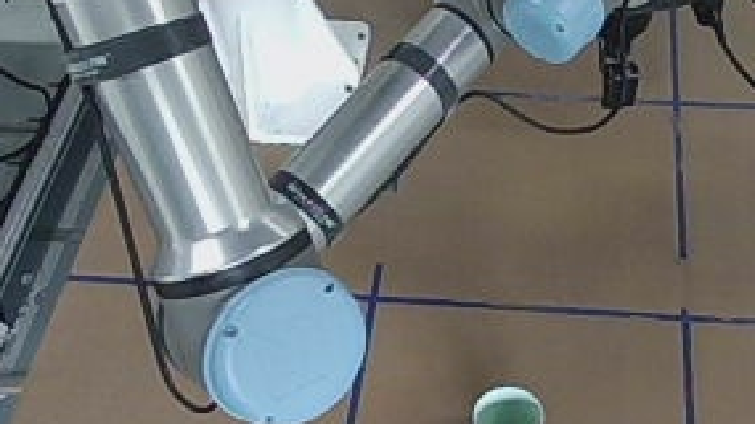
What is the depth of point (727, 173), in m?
1.386
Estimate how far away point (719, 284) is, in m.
1.268
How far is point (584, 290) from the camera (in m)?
1.263
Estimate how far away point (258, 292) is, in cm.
65.4
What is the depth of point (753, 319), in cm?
123.7
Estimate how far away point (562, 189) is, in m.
1.366
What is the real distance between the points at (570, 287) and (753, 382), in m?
0.260
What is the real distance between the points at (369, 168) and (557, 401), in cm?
42.1
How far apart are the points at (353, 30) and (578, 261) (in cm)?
56.4
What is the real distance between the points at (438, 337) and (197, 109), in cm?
61.2
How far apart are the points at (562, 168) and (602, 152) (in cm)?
6.4
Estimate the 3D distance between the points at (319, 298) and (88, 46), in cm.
21.4
